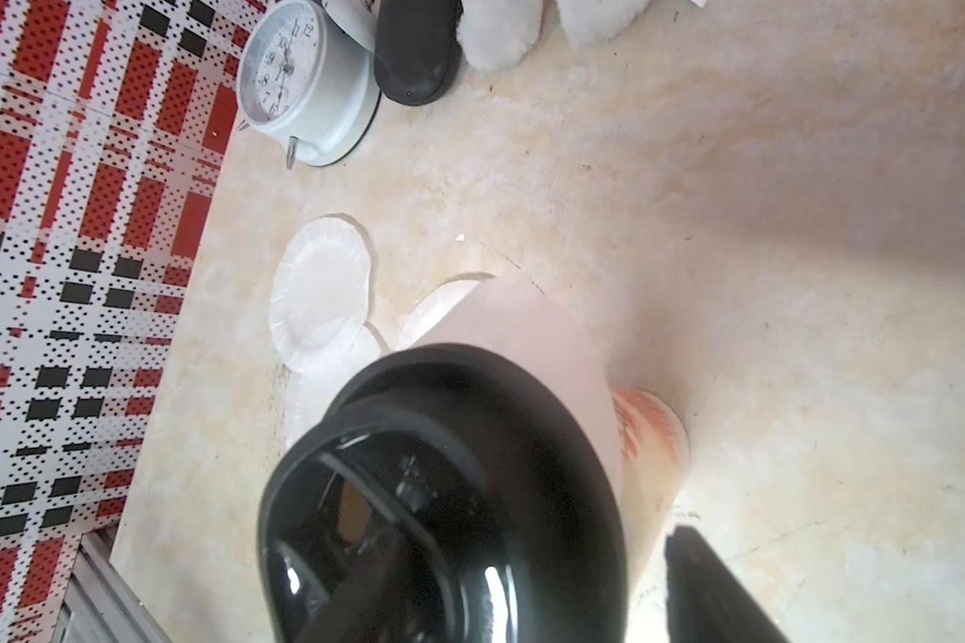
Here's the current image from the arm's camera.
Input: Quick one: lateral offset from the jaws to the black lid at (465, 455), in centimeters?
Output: Should be 1.3 cm left.
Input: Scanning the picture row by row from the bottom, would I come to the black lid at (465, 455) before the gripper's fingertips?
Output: No.
